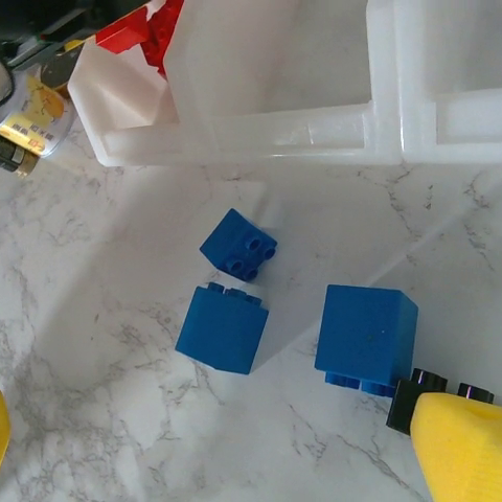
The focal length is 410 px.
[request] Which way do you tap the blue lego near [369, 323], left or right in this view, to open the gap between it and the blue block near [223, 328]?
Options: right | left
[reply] right
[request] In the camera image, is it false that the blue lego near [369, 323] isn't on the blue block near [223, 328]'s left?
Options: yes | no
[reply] no
